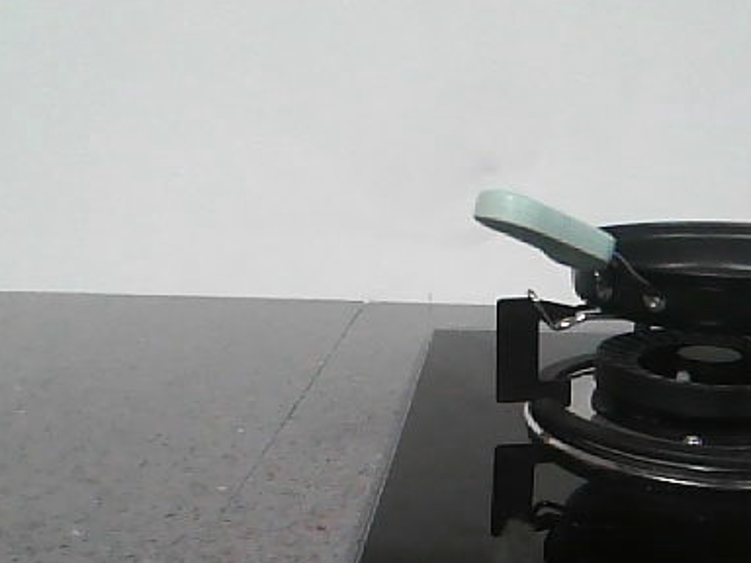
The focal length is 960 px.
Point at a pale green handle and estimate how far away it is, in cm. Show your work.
Position in the image: (540, 223)
Endpoints: (478, 200), (613, 261)
Apparent size = sqrt((613 - 478)**2 + (261 - 200)**2) = 148 px
Actual size ~ 5.9 cm
Distance = focal length * actual size / apparent size = 960 * 5.9 / 148 = 38.3 cm
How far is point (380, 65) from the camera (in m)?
0.677
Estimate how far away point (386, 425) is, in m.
0.479
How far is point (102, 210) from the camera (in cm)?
71.7
